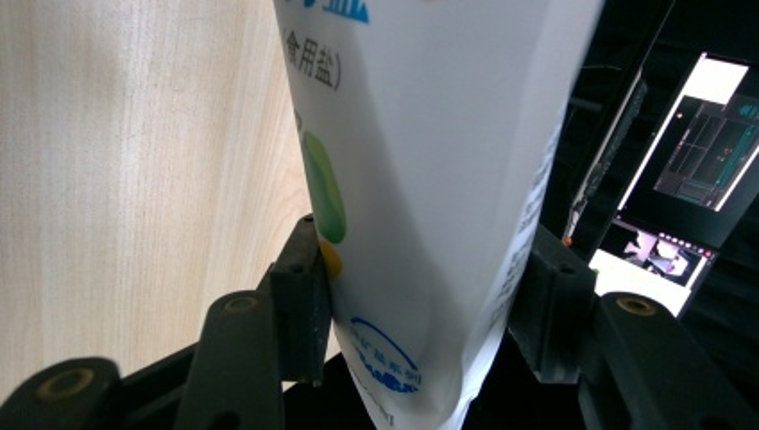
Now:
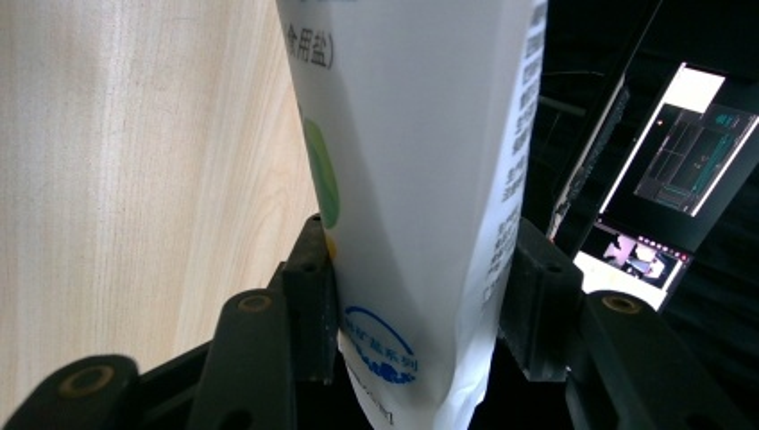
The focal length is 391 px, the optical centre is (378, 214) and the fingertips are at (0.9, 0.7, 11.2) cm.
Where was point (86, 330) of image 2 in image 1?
[109, 336]
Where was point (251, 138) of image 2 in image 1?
[268, 139]
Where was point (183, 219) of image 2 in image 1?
[202, 223]
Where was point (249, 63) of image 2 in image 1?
[266, 63]
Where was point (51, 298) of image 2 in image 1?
[74, 304]
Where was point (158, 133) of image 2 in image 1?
[176, 136]
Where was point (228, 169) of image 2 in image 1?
[246, 171]
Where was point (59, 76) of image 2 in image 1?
[80, 79]
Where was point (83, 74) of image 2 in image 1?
[102, 77]
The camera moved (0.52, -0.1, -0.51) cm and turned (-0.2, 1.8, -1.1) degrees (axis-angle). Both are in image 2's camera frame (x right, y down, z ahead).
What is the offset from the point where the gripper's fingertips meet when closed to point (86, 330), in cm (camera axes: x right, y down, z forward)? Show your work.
Same point in image 1: (109, 336)
Lens distortion: small
With the camera's turn undone = (109, 336) rotated by (0.2, -1.8, 1.1) degrees = (88, 332)
Parallax in x = 88 - 86 = 2 px, too small to triangulate
Depth by eye ≈ 20.2 cm
Right of the camera ≈ -15.3 cm
Down from the camera ≈ 6.1 cm
From the fingertips = (right, down, depth) - fingertips = (-15.3, 6.1, 20.2) - (0.9, 0.7, 11.2) = (-16.2, 5.4, 9.0) cm
Between the fingers? no
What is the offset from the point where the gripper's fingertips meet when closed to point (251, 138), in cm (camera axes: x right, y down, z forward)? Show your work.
Same point in image 1: (268, 139)
Lens distortion: small
With the camera's turn undone = (268, 139) rotated by (0.2, -1.8, 1.1) degrees = (256, 135)
Parallax in x = 256 - 251 = 5 px, too small to triangulate
Depth by eye ≈ 23.8 cm
Right of the camera = (x - centre x) * depth / focal length = (251 - 378) * 23.8 / 391 = -7.7 cm
Down from the camera = (y - centre y) * depth / focal length = (138 - 214) * 23.8 / 391 = -4.6 cm
From the fingertips = (right, down, depth) - fingertips = (-7.7, -4.6, 23.8) - (0.9, 0.7, 11.2) = (-8.6, -5.3, 12.6) cm
Between the fingers? no
